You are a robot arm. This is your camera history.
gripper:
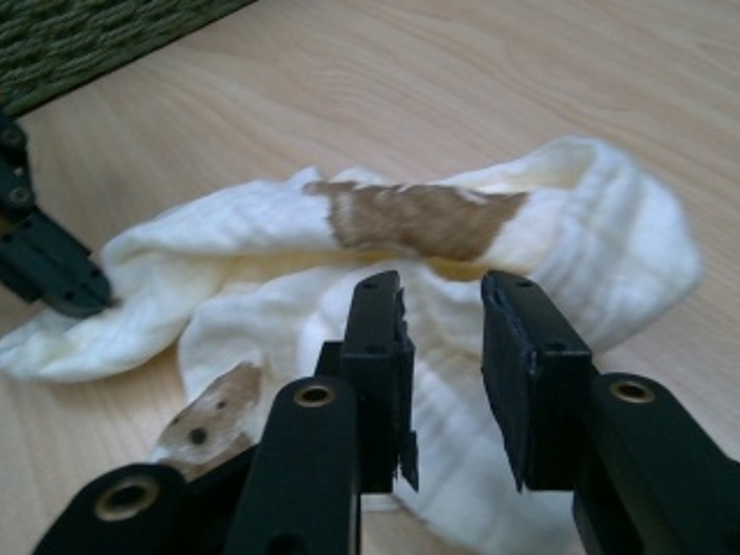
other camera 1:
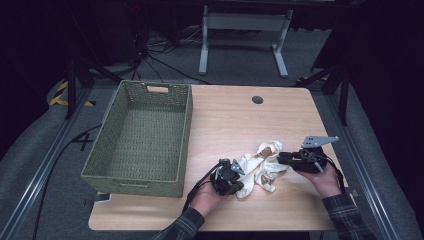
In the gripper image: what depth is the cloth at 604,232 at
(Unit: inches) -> 4.2 in
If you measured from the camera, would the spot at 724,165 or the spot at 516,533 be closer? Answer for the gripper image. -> the spot at 516,533
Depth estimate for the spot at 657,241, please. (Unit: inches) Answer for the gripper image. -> 4.1 in
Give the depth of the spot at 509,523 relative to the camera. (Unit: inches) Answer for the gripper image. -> 4.2 in
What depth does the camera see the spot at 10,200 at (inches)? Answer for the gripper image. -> 7.1 in
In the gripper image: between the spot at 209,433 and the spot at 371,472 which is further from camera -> the spot at 209,433
